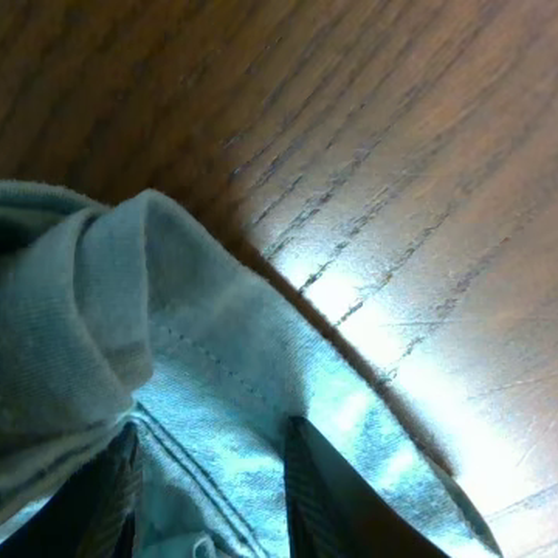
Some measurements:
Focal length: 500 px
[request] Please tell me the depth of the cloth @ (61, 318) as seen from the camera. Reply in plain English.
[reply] The estimated depth of the cloth @ (61, 318) from the camera is 0.070 metres.
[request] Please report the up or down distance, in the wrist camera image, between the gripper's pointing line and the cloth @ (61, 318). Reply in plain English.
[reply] Relative to where the jaws point in the wrist view, the cloth @ (61, 318) is 0.037 metres up.
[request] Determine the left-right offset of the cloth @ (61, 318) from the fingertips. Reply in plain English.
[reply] The lateral move that lines the hand up with the cloth @ (61, 318) is 0.020 metres left.
